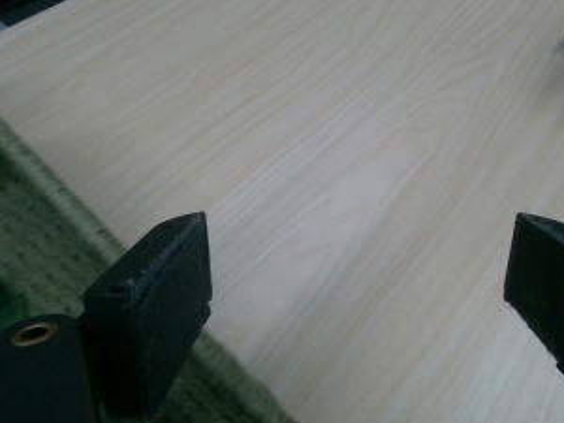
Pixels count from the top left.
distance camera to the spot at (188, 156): 12.3 in
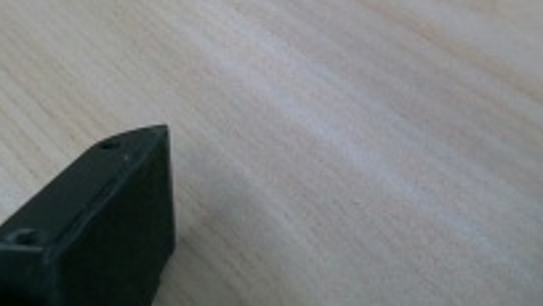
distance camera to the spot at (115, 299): 2.9 in
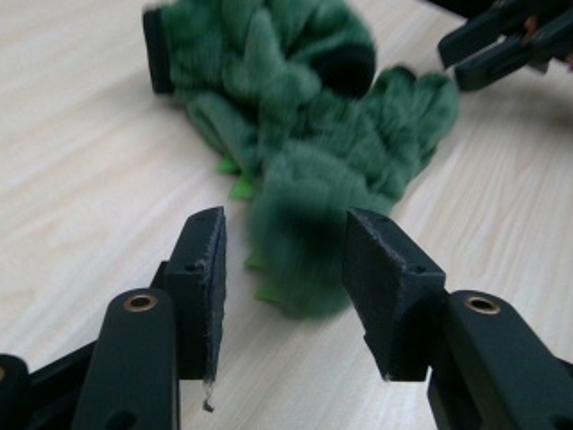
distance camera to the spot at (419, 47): 14.4 in
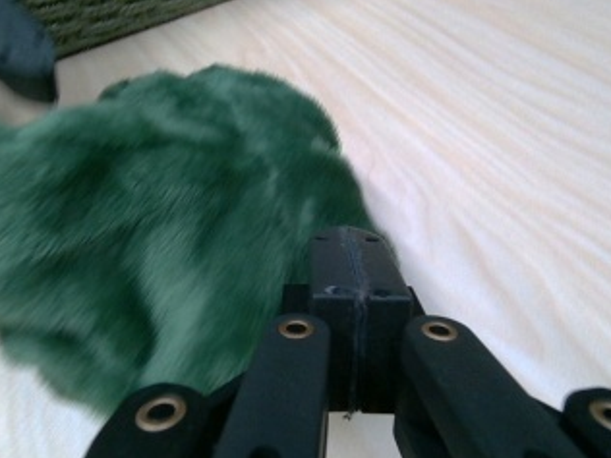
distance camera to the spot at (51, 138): 4.4 in
